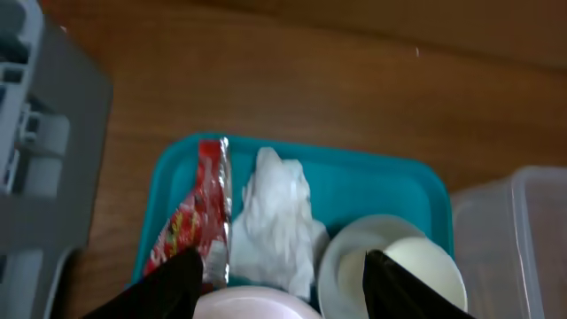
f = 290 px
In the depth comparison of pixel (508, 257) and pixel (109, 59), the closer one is pixel (508, 257).
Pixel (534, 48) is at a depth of 36.9 centimetres.
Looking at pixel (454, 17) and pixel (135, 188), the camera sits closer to pixel (135, 188).
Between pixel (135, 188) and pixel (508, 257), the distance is 32.8 centimetres.
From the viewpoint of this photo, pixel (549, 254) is 33.3 centimetres away.
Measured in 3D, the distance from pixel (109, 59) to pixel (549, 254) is 53.5 centimetres.
